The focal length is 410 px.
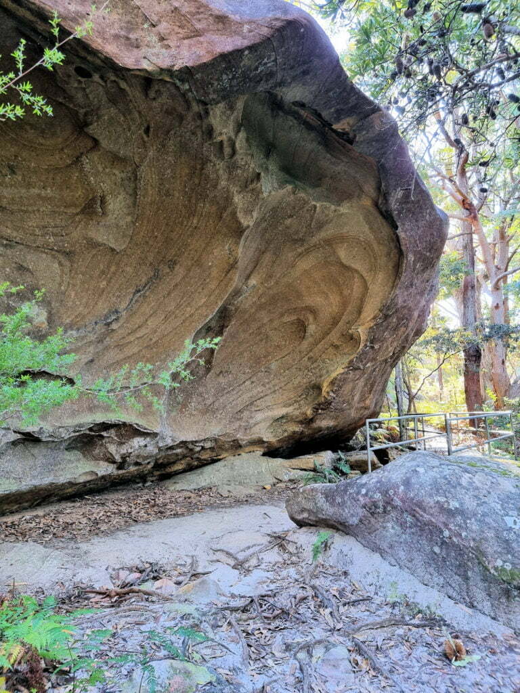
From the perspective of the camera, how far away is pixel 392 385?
1497 cm

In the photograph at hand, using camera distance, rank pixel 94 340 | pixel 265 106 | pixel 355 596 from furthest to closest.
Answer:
pixel 94 340 > pixel 265 106 > pixel 355 596

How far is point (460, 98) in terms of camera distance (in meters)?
2.60

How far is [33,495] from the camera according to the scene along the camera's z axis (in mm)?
4641

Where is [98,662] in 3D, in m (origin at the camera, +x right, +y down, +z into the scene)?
(-0.70, 1.36, 1.79)

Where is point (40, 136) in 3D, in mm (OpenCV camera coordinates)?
(-2163, -2076, 4090)

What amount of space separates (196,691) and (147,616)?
2.59 feet

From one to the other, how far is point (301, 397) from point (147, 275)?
3.17m

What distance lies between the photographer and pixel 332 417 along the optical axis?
23.2ft

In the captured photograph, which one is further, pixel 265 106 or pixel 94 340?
pixel 94 340

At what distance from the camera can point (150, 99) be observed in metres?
3.67

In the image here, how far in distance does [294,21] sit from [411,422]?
1112cm

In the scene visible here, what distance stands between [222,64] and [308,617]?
3.86 m

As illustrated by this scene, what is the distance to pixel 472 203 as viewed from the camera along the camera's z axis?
1110cm

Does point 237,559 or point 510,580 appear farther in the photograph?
point 237,559

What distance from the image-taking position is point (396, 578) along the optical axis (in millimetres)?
2455

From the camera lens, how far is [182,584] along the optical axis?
9.82ft

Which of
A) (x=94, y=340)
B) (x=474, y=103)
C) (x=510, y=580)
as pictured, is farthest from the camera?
(x=94, y=340)

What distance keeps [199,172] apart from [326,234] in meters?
1.79

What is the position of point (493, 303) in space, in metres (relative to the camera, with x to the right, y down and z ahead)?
(7.17, -1.32, 12.73)

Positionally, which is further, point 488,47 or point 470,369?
point 470,369

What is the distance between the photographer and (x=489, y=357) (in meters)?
12.8

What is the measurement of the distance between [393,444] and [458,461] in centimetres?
227
